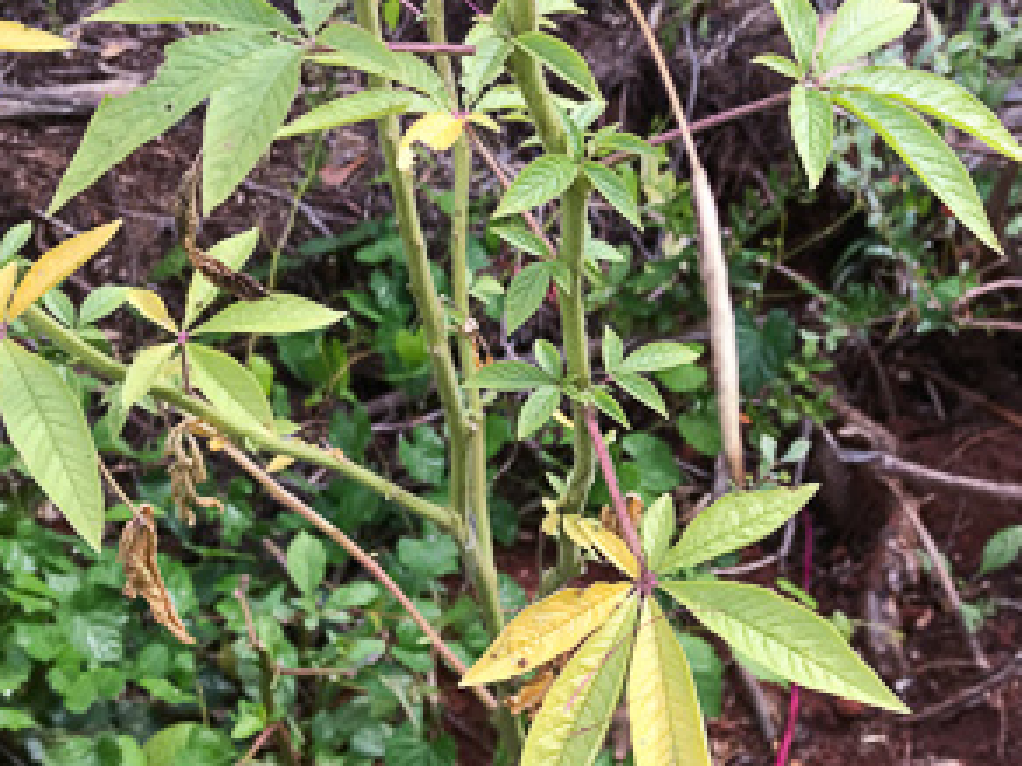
(1) What's the range from the camera to pixel (225, 22)?
Solution: 54.0 centimeters
(2) What's the depth of the wilted leaf at pixel (547, 631) in this frame?
Solution: 53.7 centimeters
(3) Along the viewing direction, how far away is pixel (232, 124)?
Solution: 51.2 centimeters
(4) Distance of the reddish stem at pixel (614, 484) from the lens?
Solution: 59.4 centimeters
